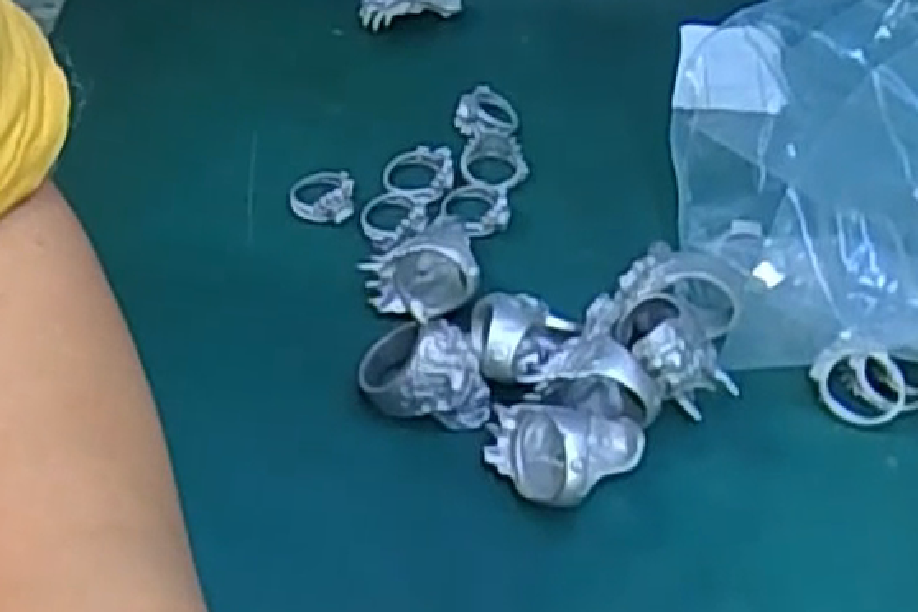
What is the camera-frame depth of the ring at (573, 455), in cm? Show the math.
Opposite edges: (484, 447), (636, 467)
Actual size across the line of sight ≈ 3.9 cm
Size in pixels = √((636 - 484)² + (467 - 447)²) = 153 px
Focal length ≈ 1150 px
Depth = focal length × actual size / size in pixels = 1150 × 3.9 / 153 = 29.3 cm
